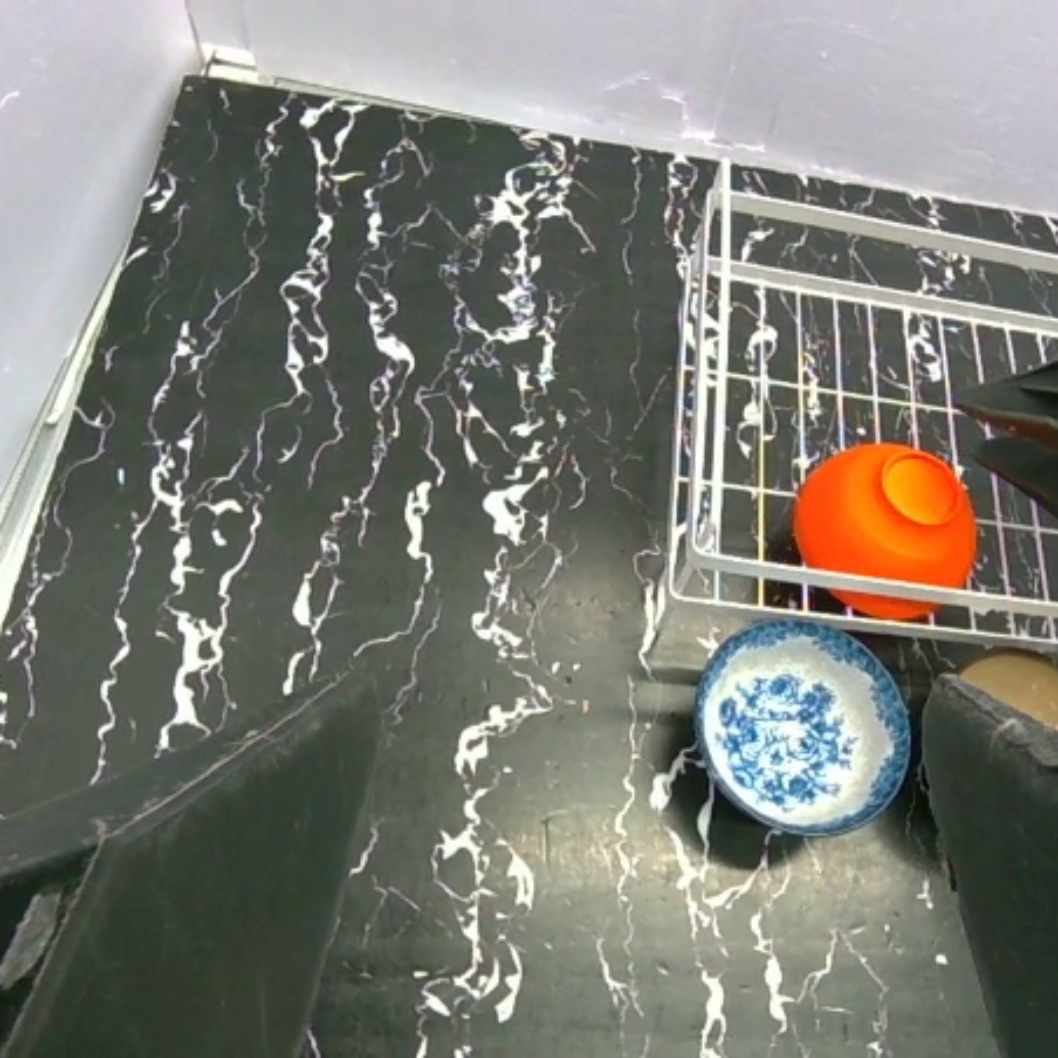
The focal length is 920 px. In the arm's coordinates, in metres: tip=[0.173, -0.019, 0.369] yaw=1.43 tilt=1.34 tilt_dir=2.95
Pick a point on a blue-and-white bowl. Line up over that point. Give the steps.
Blue-and-white bowl: pixel (804, 724)
Where the gripper would land: (504, 913)
Gap right in the picture ≈ 0.163 m
Gap up in the picture ≈ 0.107 m
Picture right, in the arm's axes = (cos(yaw), sin(yaw)) = (cos(1.43), sin(1.43)) = (0.140, 0.990)
Picture up, in the arm's axes = (-sin(yaw), cos(yaw)) = (-0.990, 0.140)
Move = gap right * picture right + gap up * picture up = 0.163 * (0.140, 0.990) + 0.107 * (-0.990, 0.140) = (-0.083, 0.176) m
Target = tip + move = (0.173, -0.019) + (-0.083, 0.176) = (0.090, 0.157) m
Distance to move = sqrt((-0.083)^2 + 0.176^2) = 0.195 m
Lined up before moving (within 0.02 m)? 0.195 >= 0.02, so no
